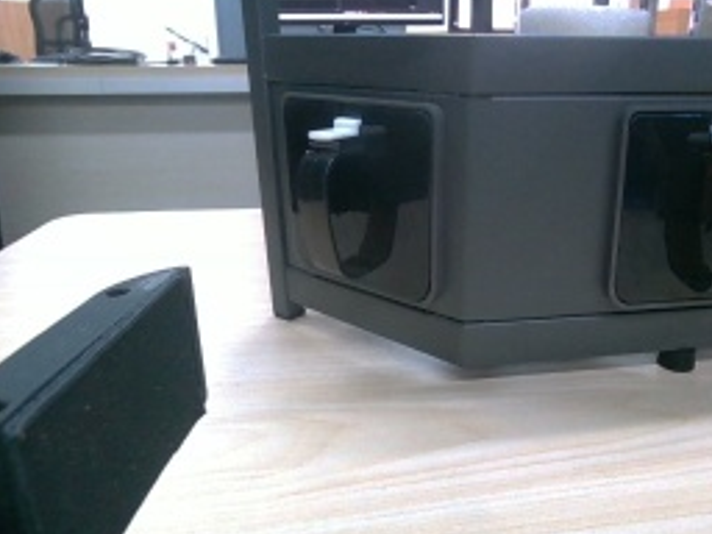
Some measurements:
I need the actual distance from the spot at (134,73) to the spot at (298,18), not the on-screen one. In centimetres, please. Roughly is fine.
57 cm
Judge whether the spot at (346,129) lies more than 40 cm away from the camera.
no
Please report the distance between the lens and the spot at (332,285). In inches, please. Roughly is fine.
11 in
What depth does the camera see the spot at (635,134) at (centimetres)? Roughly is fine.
20 cm
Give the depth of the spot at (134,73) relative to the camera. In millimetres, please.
1515 mm
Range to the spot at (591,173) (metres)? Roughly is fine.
0.21 m
